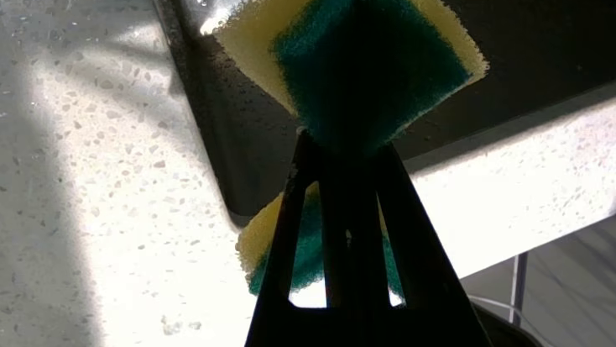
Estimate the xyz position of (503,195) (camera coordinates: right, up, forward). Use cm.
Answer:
(11.2, -1.3, 31.6)

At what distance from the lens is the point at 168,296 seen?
27.2cm

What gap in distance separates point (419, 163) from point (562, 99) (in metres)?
0.09

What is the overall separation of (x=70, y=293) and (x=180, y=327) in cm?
6.1

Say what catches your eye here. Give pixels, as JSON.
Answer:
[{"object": "green-and-yellow sponge", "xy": [362, 55]}]

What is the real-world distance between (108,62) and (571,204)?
0.29 m

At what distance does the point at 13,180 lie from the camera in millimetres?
211

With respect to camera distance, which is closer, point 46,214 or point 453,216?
point 46,214

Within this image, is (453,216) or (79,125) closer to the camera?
(79,125)

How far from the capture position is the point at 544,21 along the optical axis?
1.223 feet

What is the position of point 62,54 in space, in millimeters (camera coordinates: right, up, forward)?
(-87, 42, 191)

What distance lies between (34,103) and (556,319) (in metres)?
1.04

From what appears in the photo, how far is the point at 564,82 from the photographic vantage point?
0.32 meters

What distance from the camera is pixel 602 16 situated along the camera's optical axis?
368 mm

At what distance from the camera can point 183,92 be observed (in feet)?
0.71

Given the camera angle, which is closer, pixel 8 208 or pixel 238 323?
pixel 8 208

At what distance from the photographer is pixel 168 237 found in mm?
252

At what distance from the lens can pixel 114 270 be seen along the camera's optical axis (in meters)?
0.25
